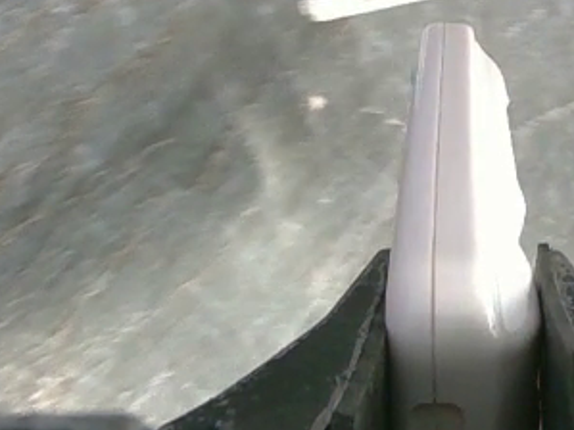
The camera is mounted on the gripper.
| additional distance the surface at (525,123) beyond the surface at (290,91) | 7.1 centimetres |
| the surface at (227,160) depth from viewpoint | 23.8 centimetres |
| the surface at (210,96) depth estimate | 23.5 centimetres |
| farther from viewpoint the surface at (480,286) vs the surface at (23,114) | The surface at (23,114) |
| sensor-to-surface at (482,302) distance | 10.2 centimetres |
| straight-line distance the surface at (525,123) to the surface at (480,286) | 23.4 centimetres |
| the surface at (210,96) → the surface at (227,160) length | 1.8 centimetres |
